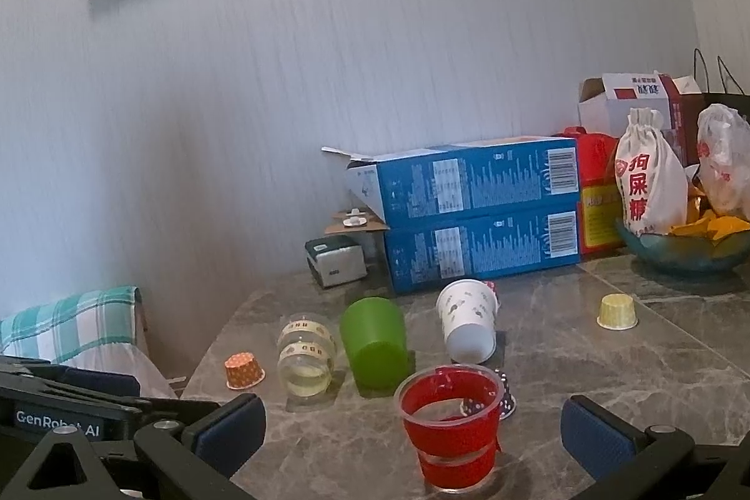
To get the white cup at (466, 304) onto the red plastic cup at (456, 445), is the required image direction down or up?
down
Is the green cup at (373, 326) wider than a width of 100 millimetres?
No.
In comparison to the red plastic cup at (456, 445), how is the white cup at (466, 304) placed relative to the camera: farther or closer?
farther
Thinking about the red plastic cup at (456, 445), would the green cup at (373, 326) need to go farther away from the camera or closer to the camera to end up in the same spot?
closer
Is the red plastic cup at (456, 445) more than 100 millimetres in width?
No.
